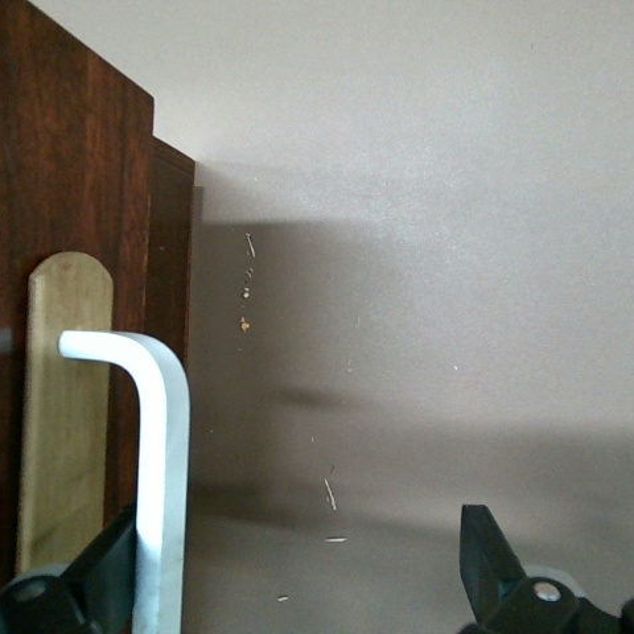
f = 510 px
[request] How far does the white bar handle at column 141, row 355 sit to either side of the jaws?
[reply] 43 mm to the left.
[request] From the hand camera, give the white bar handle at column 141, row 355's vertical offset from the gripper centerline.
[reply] That's 56 mm up, gripper frame.
